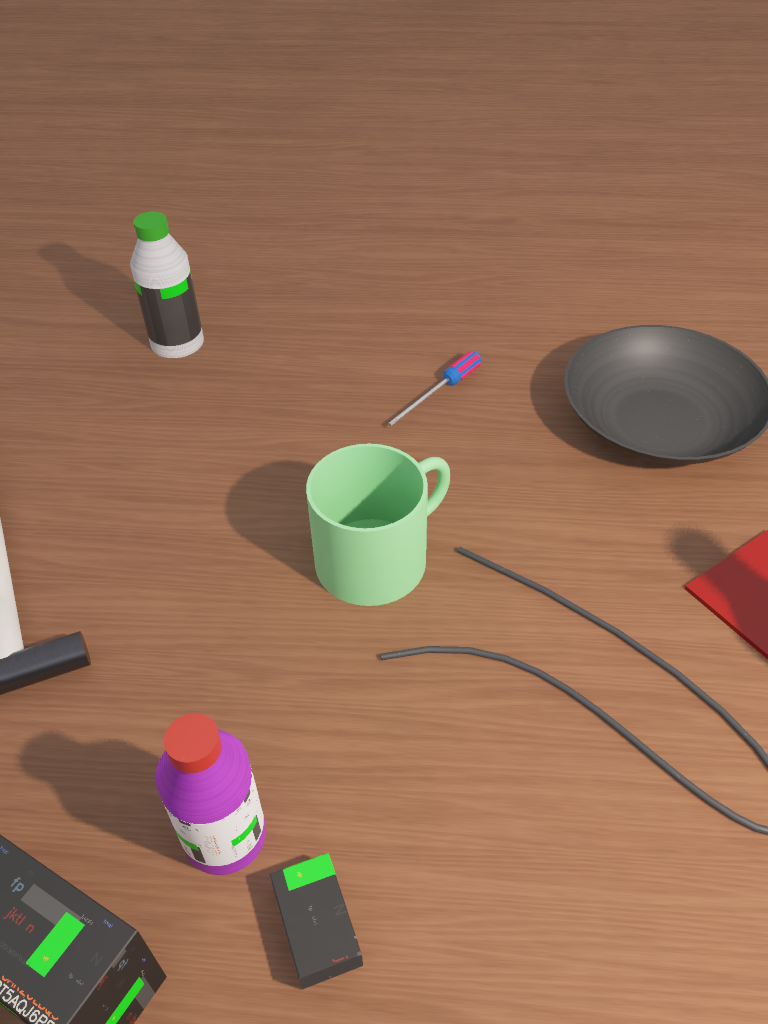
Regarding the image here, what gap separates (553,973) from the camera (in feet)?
1.807

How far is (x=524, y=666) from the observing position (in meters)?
0.687

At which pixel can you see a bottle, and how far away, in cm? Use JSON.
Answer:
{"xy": [210, 795], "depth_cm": 52.5}

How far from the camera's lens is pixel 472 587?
74.3 centimetres

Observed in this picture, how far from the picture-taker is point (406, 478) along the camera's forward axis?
0.734 meters

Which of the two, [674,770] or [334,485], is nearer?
[674,770]

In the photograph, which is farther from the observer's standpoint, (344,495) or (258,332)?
(258,332)

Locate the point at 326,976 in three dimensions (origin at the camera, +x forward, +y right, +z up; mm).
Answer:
(545, -33, -270)

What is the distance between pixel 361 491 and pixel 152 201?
59.5 centimetres

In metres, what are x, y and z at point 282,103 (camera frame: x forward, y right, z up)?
(1.324, -0.143, 0.576)

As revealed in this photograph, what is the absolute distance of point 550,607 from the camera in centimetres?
72.8

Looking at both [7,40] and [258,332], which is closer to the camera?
[258,332]

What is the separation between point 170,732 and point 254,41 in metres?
1.286

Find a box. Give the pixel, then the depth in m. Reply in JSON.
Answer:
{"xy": [316, 921], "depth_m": 0.551}

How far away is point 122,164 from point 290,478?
62.6 centimetres

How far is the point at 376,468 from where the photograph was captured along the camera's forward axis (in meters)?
0.742

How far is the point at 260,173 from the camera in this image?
1.192m

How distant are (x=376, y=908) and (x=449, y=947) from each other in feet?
0.163

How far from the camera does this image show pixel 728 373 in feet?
2.871
